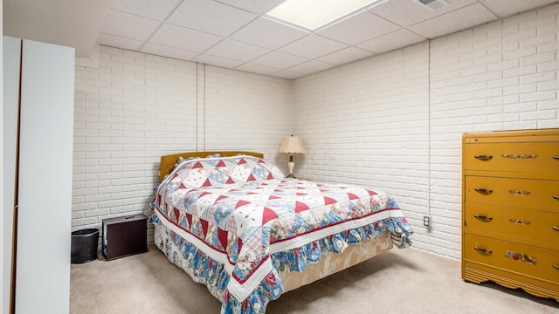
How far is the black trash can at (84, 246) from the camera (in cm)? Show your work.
Opposite edges: (85, 228), (84, 263)
True size ≈ 33.6 cm
Size in pixels = √((85 − 84)² + (263 − 228)²) = 35 px
Focal length ≈ 300 px
Depth = focal length × true size ÷ size in pixels = 300 × 33.6 ÷ 35 = 288.0 cm
